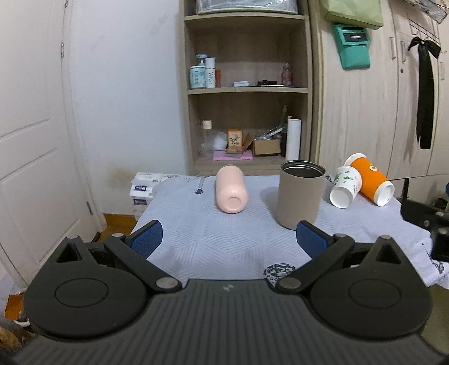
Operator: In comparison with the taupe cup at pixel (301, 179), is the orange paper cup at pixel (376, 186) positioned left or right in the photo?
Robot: right
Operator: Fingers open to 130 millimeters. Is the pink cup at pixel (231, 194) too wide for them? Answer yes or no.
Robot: no
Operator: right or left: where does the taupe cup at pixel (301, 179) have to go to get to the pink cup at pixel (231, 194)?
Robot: left
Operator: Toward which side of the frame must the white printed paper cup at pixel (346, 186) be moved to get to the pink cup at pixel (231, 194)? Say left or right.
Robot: left
